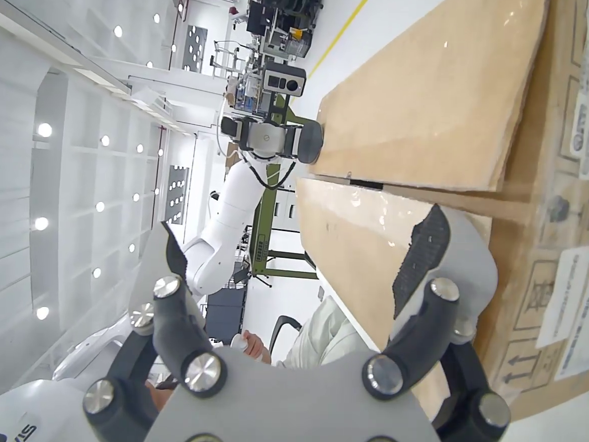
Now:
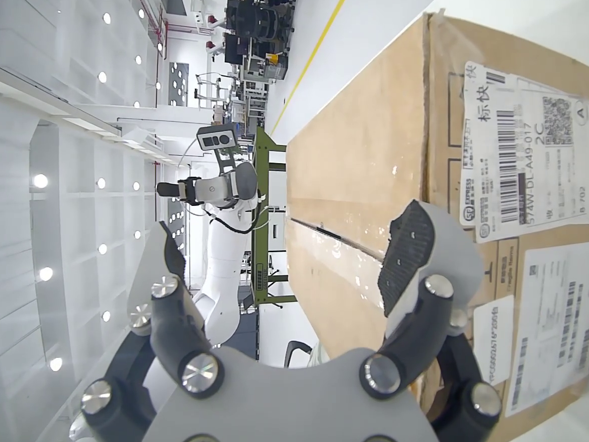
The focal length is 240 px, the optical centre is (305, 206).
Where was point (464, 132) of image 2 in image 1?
[584, 53]
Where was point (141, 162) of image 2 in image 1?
[147, 125]
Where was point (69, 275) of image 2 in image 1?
[64, 228]
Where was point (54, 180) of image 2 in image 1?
[58, 131]
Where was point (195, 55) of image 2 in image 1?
[215, 20]
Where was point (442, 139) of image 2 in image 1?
[567, 53]
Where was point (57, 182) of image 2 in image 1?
[61, 134]
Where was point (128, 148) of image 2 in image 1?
[136, 108]
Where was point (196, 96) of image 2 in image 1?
[211, 63]
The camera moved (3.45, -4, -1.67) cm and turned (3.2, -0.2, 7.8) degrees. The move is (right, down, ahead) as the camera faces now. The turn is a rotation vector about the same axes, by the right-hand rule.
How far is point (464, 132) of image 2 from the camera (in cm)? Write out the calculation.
Match in image 1: (584, 53)
Lens distortion: too large to triangulate
Estimated depth: about 10.4 cm
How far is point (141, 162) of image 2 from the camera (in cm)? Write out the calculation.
Match in image 1: (147, 125)
Lens distortion: small
Without the rotation = (147, 125) rotated by (-3.2, 0.2, -7.8) degrees = (142, 161)
Parallax in x = 142 - 141 = 1 px, too small to triangulate
Estimated depth: about 599.2 cm
